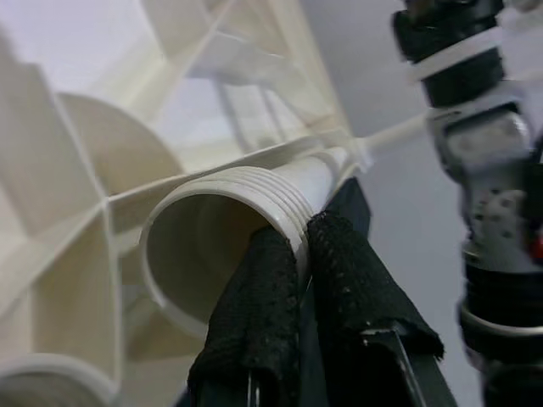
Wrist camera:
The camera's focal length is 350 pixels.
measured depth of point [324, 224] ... 8.6 cm
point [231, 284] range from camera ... 6.8 cm
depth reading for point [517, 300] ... 23.9 cm
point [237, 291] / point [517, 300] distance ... 25.5 cm
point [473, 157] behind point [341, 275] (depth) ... 16.0 cm
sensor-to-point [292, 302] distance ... 6.3 cm
